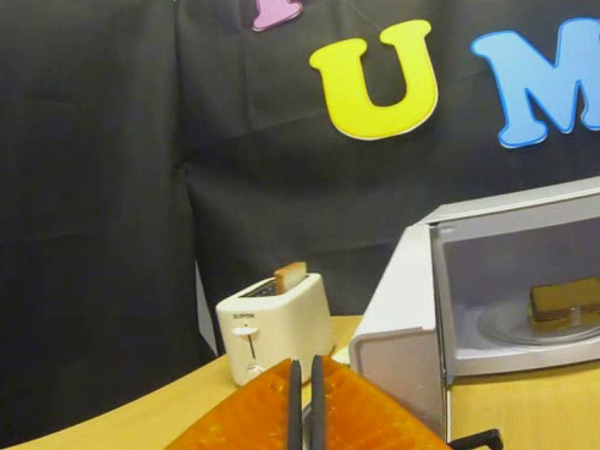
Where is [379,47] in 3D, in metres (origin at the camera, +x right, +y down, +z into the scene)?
(0.190, -0.489, 0.861)

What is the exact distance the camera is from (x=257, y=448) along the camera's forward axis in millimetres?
88

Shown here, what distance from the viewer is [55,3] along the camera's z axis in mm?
742

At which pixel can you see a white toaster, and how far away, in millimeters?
[273, 324], 546 millimeters

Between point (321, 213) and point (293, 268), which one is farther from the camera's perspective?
point (321, 213)

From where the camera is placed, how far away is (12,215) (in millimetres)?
682

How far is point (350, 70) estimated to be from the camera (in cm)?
90.0

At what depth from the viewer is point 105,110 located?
901mm

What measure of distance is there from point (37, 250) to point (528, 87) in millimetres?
1120

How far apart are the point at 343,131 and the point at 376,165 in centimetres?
12.7

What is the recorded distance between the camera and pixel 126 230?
931 mm

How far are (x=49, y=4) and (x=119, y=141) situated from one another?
48.6cm

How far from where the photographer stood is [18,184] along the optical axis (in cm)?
69.7

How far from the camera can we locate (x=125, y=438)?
388mm

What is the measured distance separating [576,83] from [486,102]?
0.704 feet

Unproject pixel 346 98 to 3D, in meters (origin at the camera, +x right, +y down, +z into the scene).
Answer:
(0.111, -0.348, 0.913)

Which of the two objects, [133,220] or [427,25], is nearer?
[427,25]

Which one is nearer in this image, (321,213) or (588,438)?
(588,438)
